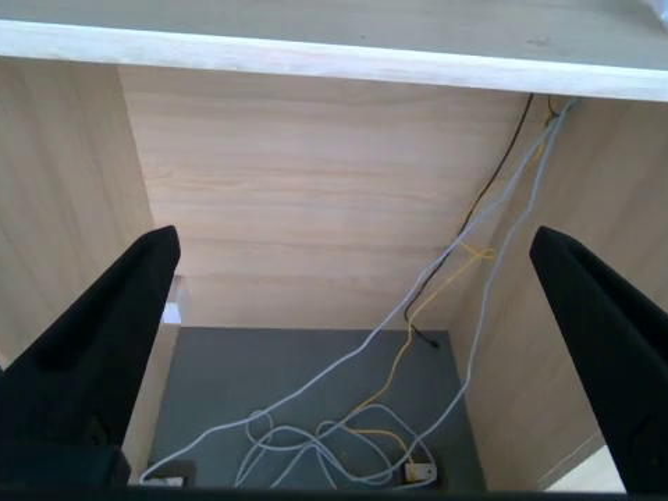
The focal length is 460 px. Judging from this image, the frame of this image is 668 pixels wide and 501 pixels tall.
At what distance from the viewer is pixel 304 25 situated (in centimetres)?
26.5

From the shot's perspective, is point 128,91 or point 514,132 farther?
point 514,132

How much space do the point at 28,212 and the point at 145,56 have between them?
370 millimetres

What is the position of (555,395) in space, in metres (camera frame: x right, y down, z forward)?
(0.385, 0.252, 0.819)

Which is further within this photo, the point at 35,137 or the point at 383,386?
the point at 383,386

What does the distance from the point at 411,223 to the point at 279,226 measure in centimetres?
28.0

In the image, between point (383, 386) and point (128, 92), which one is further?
point (383, 386)

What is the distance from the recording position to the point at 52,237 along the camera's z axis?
561mm

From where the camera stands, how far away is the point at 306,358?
1.210 meters

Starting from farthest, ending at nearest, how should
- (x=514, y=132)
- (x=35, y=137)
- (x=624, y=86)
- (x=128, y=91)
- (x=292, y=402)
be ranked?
1. (x=292, y=402)
2. (x=514, y=132)
3. (x=128, y=91)
4. (x=35, y=137)
5. (x=624, y=86)

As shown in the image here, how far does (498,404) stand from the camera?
101.5cm

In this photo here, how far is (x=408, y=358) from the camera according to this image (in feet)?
4.038

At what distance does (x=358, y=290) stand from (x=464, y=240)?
0.281 meters

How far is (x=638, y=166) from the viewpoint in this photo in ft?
2.157

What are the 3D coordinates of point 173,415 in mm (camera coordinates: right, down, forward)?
(-369, 384, 1089)

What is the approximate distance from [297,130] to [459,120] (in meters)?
0.289

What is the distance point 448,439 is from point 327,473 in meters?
0.298

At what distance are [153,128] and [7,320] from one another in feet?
1.466

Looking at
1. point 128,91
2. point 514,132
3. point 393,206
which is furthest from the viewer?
point 393,206

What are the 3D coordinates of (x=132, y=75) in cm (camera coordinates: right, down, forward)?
(-32.0, -27.9, 76.4)

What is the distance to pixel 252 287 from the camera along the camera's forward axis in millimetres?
1137

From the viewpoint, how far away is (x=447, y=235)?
1.040m

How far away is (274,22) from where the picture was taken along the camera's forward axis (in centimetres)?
26.0
